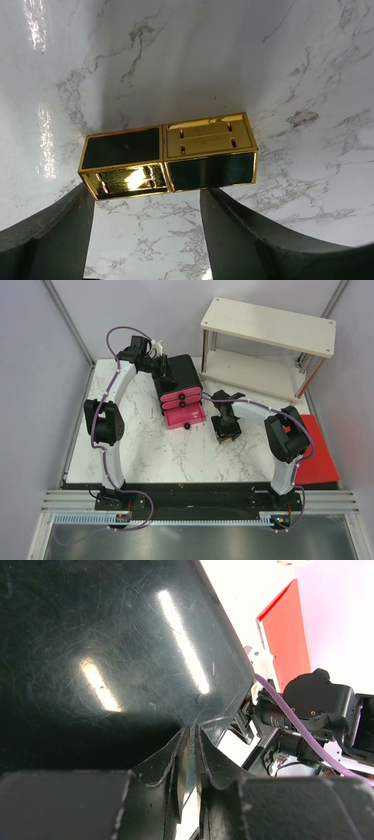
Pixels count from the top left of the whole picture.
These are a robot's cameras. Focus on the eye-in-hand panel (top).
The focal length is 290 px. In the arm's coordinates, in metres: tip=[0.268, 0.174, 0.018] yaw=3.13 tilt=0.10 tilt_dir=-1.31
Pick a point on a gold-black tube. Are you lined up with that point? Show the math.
Gold-black tube: pixel (170, 155)
Where the gripper would land: (147, 173)
Offset right in the image ~ 0.011 m
Offset up in the image ~ 0.035 m
Image right, in the arm's axes = (cos(yaw), sin(yaw)) = (cos(3.13), sin(3.13)) = (-1.000, 0.012)
Image up, in the arm's axes = (-sin(yaw), cos(yaw)) = (-0.012, -1.000)
Move = offset right * image right + offset up * image up = 0.011 * (-1.000, 0.012) + 0.035 * (-0.012, -1.000) = (-0.011, -0.035) m
Target = tip + move = (0.268, 0.174) + (-0.011, -0.035) = (0.257, 0.139) m
Distance to move = sqrt((-0.011)**2 + (-0.035)**2) = 0.037 m
Lined up (within 0.02 m)? 0.037 >= 0.02, so no
